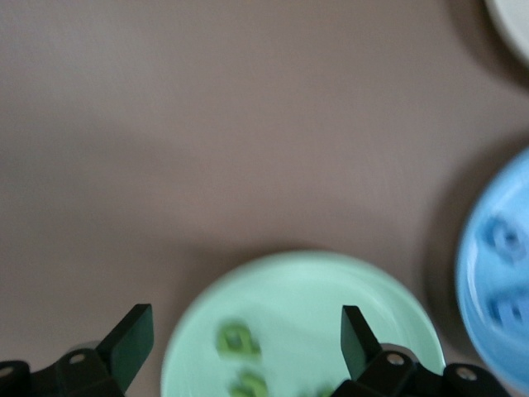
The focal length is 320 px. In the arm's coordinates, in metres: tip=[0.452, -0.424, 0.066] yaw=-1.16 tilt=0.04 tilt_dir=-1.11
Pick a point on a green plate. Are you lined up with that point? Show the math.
Green plate: pixel (258, 335)
Spot straight below the gripper: (248, 287)
Error right in the image ≈ 0.006 m
Error up in the image ≈ -0.044 m
Image right, in the arm's axes = (cos(yaw), sin(yaw)) = (cos(-1.16), sin(-1.16)) = (0.399, -0.917)
Image up, in the arm's axes = (-sin(yaw), cos(yaw)) = (0.917, 0.399)
Move = error right × image right + error up × image up = 0.006 × (0.399, -0.917) + (-0.044) × (0.917, 0.399) = (-0.038, -0.023) m
New position = tip + move = (0.452, -0.424) + (-0.038, -0.023) = (0.414, -0.447) m
Distance to move = √((-0.038)² + (-0.023)²) = 0.044 m
Lined up (within 0.02 m)? 0.044 ≥ 0.02, so no
